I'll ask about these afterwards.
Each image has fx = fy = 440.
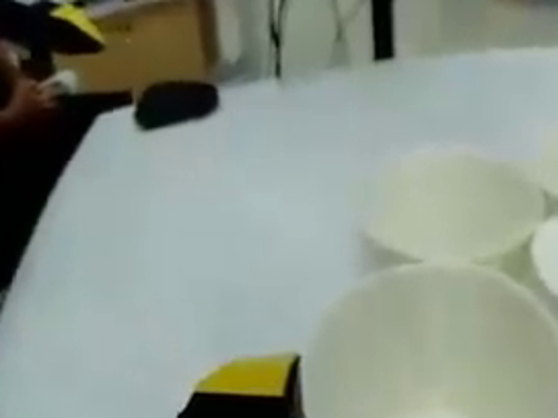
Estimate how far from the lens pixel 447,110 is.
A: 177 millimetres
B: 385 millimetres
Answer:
B
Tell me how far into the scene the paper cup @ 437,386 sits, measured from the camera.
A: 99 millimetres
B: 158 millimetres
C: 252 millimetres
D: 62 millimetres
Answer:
A
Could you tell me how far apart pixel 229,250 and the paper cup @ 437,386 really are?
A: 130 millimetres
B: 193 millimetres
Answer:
B
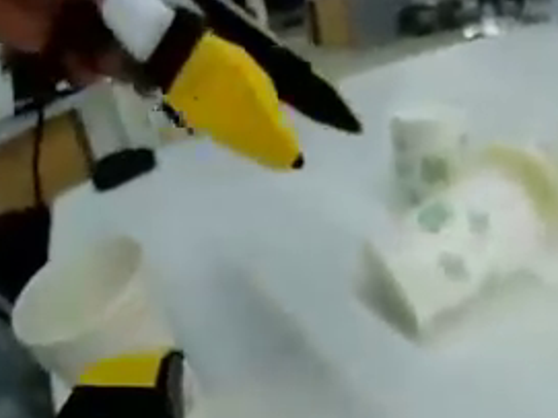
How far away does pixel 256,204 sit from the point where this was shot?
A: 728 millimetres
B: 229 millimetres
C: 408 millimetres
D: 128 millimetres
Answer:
C
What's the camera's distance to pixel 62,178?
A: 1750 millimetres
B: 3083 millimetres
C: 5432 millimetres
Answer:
A
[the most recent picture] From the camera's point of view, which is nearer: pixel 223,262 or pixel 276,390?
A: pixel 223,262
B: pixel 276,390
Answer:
B
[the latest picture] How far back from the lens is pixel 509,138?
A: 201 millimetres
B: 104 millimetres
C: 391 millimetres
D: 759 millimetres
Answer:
C
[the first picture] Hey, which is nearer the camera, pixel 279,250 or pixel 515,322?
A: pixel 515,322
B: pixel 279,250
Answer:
A
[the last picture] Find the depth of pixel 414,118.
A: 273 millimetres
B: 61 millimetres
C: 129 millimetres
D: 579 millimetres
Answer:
A
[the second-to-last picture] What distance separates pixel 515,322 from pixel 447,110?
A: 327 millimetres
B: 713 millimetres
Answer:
A
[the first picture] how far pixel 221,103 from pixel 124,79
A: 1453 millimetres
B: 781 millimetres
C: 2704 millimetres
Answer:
A
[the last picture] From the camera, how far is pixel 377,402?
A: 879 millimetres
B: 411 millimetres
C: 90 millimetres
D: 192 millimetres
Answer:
D
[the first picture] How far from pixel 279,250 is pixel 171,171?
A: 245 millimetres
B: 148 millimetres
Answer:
B
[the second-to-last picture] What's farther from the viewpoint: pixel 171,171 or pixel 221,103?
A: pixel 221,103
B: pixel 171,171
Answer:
A
